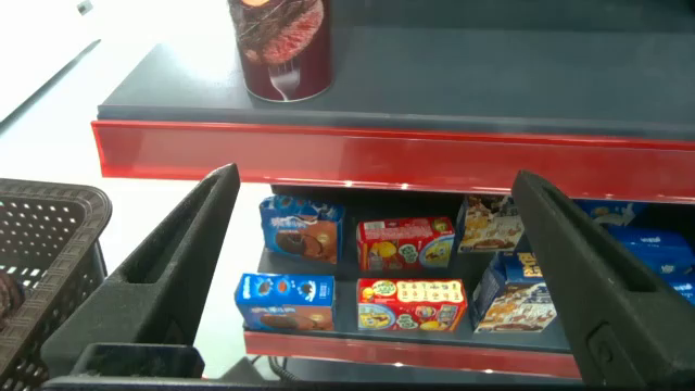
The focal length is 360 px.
- Which is farther from the spot the photo was taken from, the can @ <280, 26> or the orange box @ <414, 303>?
- the orange box
- The orange box @ <414, 303>: how long (millimeters)?
- 136 mm
